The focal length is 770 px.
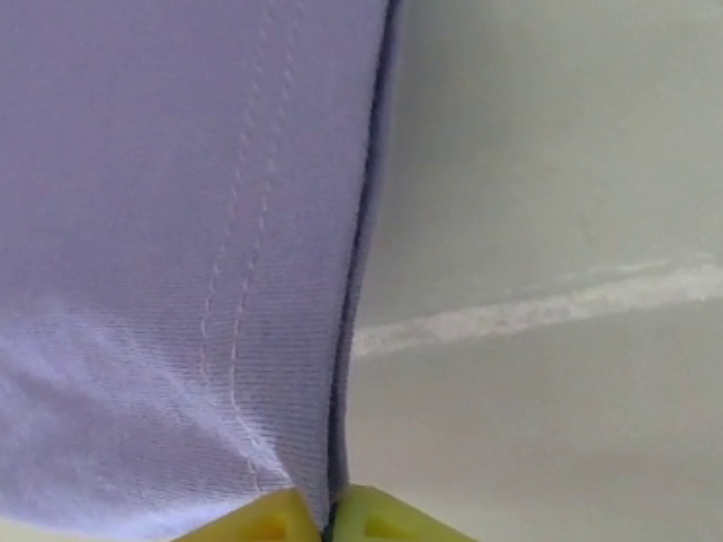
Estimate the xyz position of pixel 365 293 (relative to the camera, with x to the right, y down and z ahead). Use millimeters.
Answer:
(1, 5, 170)

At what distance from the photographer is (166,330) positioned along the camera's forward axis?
16.4 cm

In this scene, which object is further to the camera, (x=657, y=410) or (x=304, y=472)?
(x=657, y=410)

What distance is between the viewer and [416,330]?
0.557 ft

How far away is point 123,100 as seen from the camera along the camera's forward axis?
0.161 m

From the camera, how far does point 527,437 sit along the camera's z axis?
17.4cm

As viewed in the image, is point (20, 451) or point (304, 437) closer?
point (304, 437)

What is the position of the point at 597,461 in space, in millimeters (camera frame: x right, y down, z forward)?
(51, 42, 171)

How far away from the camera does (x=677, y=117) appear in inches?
5.43

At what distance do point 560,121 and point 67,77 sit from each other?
4.11 inches

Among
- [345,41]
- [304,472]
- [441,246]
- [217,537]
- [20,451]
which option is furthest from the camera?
[20,451]

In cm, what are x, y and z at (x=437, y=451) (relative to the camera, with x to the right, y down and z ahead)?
(1.8, 4.2, 18.2)

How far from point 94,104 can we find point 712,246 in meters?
0.129

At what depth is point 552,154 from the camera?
5.76 inches

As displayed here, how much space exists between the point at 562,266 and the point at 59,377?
0.121 m

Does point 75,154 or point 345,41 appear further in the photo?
point 75,154

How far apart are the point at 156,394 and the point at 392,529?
102 mm

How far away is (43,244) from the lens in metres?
0.180

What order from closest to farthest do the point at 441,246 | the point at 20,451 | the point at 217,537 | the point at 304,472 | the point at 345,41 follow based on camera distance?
the point at 217,537
the point at 304,472
the point at 345,41
the point at 441,246
the point at 20,451

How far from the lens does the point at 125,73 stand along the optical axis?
0.159 meters

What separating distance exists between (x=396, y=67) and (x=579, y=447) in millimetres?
91

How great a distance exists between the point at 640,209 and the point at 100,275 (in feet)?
0.381

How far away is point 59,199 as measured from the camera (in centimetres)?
17.5
